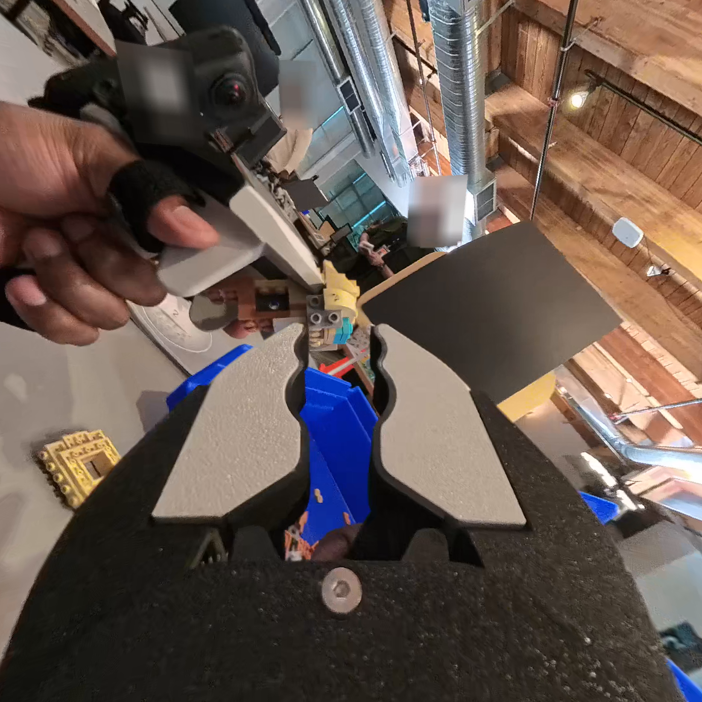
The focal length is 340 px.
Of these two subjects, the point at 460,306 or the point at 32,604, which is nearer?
the point at 32,604

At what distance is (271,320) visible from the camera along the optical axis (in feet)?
0.538

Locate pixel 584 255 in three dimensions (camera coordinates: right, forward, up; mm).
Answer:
(2817, 4226, 1149)

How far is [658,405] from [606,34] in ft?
14.604

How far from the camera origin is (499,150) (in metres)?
4.778

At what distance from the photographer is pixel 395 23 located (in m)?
4.492

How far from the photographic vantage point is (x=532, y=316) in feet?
2.143

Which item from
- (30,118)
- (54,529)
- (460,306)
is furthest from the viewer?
(460,306)

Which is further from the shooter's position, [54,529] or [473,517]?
[54,529]

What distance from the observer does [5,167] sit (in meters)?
0.132

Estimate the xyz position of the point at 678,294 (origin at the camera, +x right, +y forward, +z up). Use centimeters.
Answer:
(338.0, 364.9, 58.3)

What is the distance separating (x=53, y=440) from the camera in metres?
0.211

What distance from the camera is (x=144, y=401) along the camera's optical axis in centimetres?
29.1

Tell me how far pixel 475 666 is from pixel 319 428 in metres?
0.491

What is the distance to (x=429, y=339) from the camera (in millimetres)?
638

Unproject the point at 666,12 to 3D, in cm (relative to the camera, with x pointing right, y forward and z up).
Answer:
(189.1, 211.5, 202.9)

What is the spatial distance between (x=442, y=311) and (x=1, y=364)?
59.8 cm

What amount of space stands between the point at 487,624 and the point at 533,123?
15.072ft

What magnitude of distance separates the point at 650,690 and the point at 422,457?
0.141ft

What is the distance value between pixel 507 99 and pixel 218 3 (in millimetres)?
3720

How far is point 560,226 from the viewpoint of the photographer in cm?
440.8

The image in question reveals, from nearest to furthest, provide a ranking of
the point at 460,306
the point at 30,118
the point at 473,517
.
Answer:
the point at 473,517 < the point at 30,118 < the point at 460,306

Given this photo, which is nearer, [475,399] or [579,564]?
[579,564]
